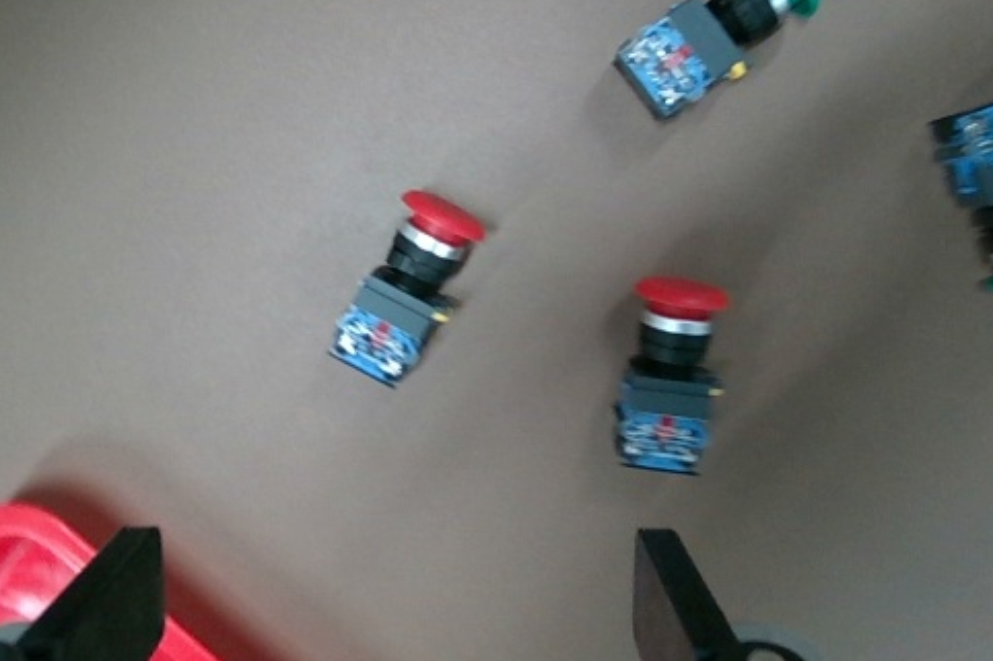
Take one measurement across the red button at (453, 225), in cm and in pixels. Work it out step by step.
Actual size ≈ 3.5 cm
Opposite edges: (405, 202), (483, 240)
Apparent size = √((483 − 405)² + (240 − 202)²) = 87 px
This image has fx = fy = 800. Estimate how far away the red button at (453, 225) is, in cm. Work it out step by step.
Distance = focal length × actual size ÷ apparent size = 800 × 3.5 ÷ 87 = 32.2 cm
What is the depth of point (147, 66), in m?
0.36
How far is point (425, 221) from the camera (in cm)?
32.6
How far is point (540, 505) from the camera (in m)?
0.36
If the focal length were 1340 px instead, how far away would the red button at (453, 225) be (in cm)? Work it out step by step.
Distance = focal length × actual size ÷ apparent size = 1340 × 3.5 ÷ 87 = 53.9 cm
